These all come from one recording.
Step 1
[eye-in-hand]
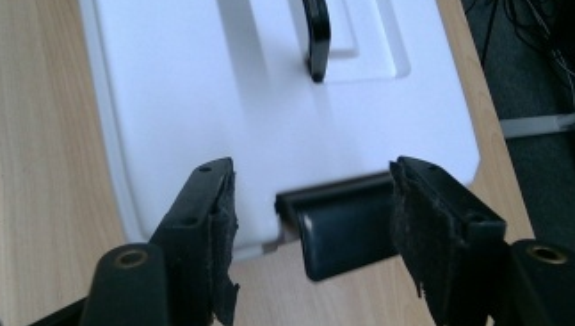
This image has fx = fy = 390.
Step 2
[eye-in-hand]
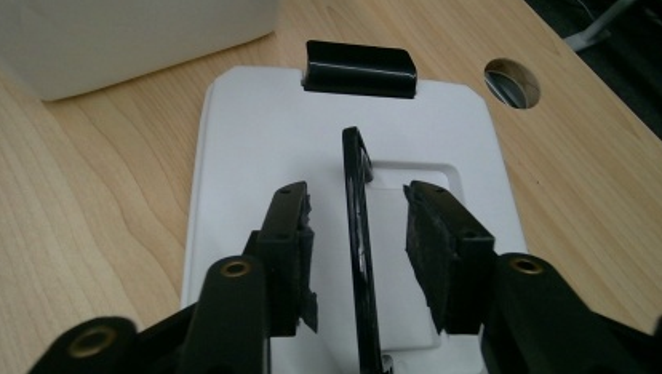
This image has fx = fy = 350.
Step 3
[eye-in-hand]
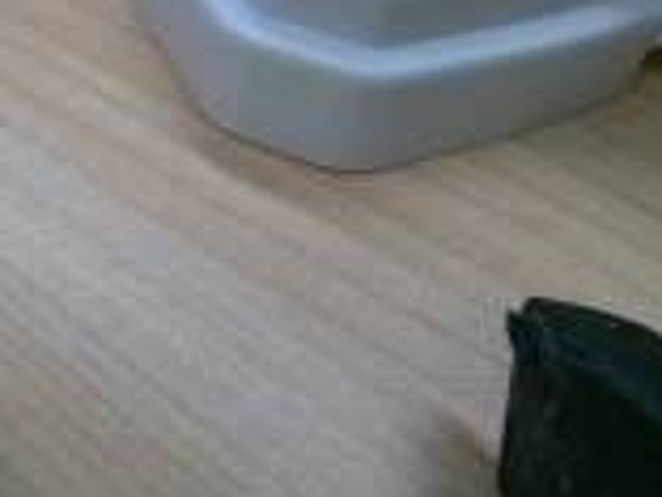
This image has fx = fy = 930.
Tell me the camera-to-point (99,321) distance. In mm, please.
112 mm
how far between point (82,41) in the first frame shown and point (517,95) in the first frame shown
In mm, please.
1465 mm
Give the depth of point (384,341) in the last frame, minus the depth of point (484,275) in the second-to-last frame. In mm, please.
45 mm
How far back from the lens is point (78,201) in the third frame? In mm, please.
121 mm
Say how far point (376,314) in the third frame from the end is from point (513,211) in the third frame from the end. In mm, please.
206 mm
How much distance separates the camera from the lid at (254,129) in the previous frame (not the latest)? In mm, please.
186 mm
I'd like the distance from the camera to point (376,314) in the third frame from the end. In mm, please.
328 mm
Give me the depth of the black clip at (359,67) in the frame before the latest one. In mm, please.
203 mm
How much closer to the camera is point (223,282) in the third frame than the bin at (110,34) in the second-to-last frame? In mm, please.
56 mm
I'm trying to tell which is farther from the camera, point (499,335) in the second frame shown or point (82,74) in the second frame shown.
Point (82,74) in the second frame shown
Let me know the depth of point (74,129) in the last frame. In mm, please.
128 mm
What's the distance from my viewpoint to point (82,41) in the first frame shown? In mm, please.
274 mm
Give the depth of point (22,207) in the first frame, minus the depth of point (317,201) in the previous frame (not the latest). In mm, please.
63 mm
